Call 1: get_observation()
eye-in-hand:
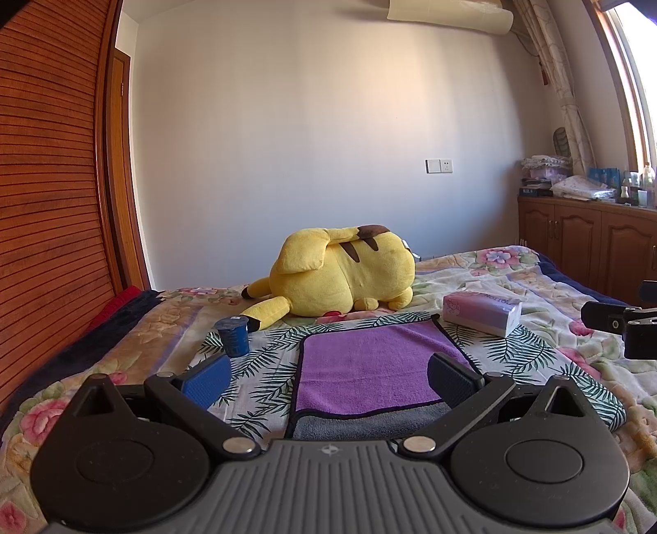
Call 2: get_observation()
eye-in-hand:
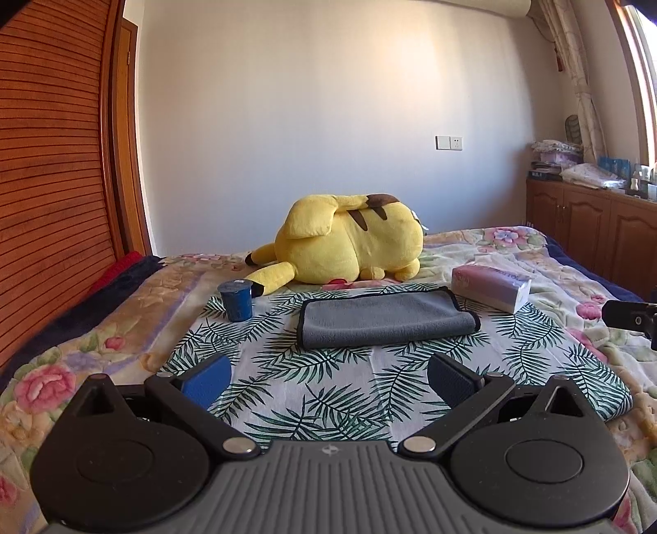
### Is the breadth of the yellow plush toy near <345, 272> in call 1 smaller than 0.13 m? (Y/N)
N.

